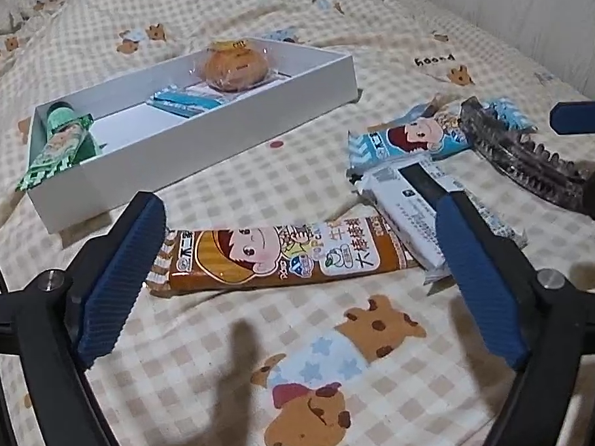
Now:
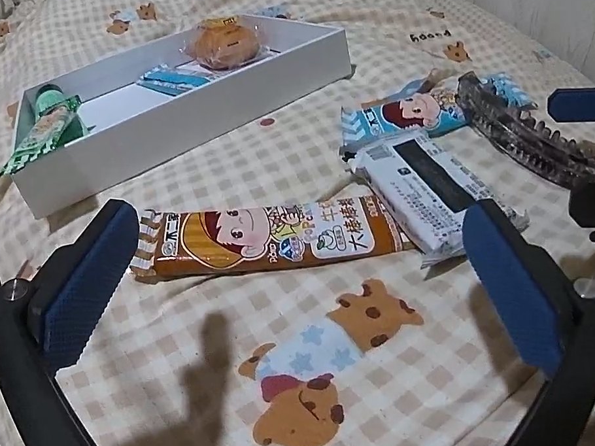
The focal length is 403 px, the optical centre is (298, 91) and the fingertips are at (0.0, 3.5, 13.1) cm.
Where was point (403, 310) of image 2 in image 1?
[407, 323]
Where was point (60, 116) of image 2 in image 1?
[74, 134]
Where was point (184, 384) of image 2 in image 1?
[198, 393]
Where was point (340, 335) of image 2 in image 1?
[348, 347]
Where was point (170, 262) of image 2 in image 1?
[185, 277]
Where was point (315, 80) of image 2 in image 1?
[323, 104]
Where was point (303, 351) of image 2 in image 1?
[312, 361]
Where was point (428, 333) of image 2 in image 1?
[431, 344]
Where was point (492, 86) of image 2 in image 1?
[494, 111]
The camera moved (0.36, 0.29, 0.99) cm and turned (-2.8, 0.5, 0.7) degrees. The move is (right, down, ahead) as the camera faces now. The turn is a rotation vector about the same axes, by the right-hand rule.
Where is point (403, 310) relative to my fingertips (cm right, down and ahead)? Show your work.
Match in image 1: (407, 323)
Lens distortion: too large to triangulate
Depth ~ 13.0 cm
Right of the camera ~ 3.9 cm
Down from the camera ~ 8.1 cm
From the fingertips = (right, down, depth) - fingertips = (3.9, 8.1, 13.0) - (0.0, 3.5, 13.1) = (3.9, 4.6, -0.1) cm
Between the fingers? no
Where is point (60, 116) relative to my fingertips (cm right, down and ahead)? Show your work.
Match in image 1: (74, 134)
Lens distortion: too large to triangulate
Depth ~ 25.3 cm
Right of the camera ~ -17.1 cm
Down from the camera ~ 1.8 cm
From the fingertips = (right, down, depth) - fingertips = (-17.1, 1.8, 25.3) - (0.0, 3.5, 13.1) = (-17.1, -1.7, 12.2) cm
Between the fingers? no
